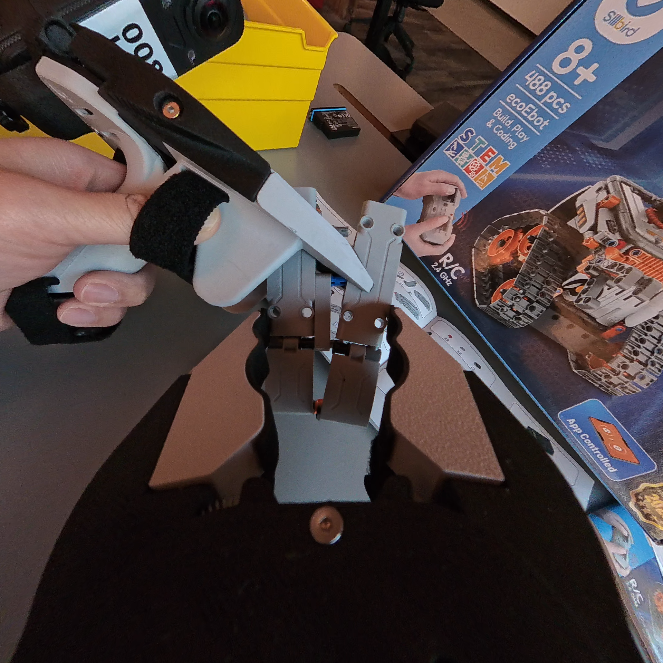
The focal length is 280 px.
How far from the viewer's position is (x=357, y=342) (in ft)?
0.451

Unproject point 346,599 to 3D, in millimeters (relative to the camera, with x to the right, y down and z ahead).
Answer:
(2, 40, 42)

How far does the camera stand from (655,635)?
0.605 ft

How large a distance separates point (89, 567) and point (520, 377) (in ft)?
0.811

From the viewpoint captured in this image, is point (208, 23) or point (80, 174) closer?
point (80, 174)

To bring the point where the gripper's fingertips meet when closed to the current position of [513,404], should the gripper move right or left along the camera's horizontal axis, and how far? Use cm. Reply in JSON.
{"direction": "right", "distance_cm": 15.7}

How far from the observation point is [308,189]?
13.6 cm

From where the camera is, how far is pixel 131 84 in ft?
0.301

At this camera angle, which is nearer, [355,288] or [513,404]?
[355,288]

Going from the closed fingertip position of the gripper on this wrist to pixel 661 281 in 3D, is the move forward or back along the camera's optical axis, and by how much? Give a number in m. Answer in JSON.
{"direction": "forward", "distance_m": 0.019}

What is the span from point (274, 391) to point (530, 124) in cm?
25.5

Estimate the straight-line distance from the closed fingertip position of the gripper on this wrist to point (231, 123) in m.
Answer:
0.222

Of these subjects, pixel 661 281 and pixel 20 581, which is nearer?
pixel 20 581

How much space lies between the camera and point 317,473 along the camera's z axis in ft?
0.570

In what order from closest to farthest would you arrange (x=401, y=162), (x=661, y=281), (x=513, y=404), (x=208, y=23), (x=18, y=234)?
(x=18, y=234), (x=208, y=23), (x=661, y=281), (x=513, y=404), (x=401, y=162)

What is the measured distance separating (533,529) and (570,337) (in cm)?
19.4

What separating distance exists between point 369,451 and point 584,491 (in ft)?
0.602

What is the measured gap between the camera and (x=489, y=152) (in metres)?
0.213

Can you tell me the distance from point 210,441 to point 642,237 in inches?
10.38

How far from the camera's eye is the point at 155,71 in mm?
92

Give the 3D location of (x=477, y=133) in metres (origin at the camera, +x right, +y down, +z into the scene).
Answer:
(0.114, -0.154, 0.216)

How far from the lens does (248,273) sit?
119mm

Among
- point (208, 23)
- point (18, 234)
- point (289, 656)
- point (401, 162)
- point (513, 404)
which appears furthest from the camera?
point (401, 162)

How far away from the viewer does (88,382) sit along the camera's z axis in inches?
6.33

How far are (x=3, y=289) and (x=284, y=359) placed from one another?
0.106 m

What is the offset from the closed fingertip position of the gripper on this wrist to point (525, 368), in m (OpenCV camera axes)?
(0.147, 0.041, 0.056)

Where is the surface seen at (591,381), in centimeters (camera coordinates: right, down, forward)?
(17.8, 3.4, 19.0)
